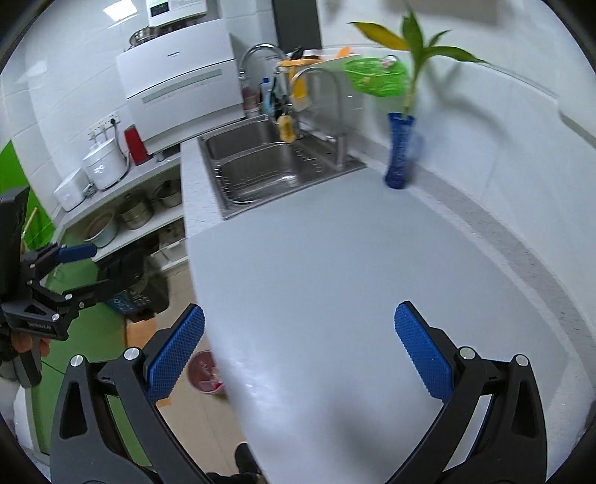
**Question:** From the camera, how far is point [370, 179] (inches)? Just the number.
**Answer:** 21.3

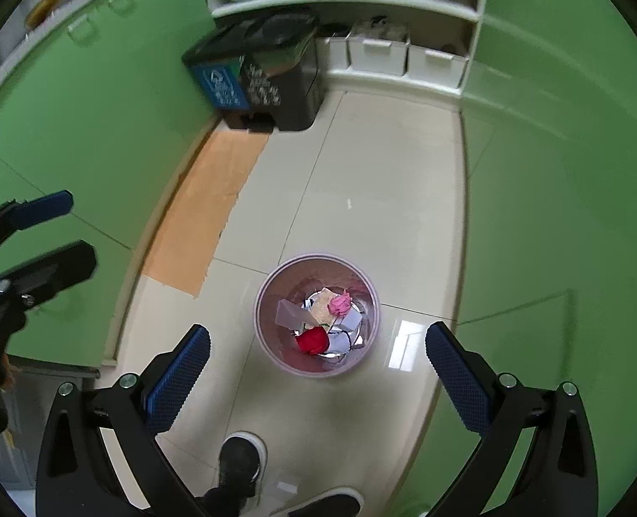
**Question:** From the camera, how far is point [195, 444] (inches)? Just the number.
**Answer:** 20.7

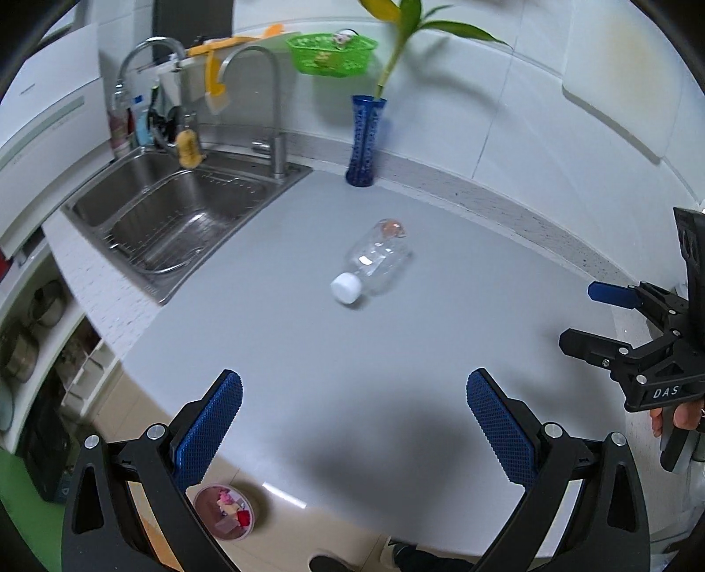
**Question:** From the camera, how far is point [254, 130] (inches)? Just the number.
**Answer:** 21.4

